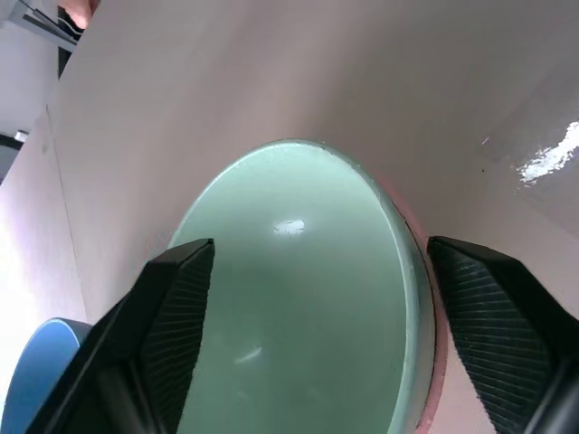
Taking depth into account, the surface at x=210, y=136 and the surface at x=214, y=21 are 10.9 cm apart.
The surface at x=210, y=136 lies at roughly 27.2 cm from the camera.
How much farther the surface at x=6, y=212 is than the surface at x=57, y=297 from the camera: 17.2 cm.
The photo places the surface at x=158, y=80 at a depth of 33.9 cm.
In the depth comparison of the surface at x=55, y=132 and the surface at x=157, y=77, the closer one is the surface at x=157, y=77.
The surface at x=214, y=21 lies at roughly 29.9 cm from the camera.
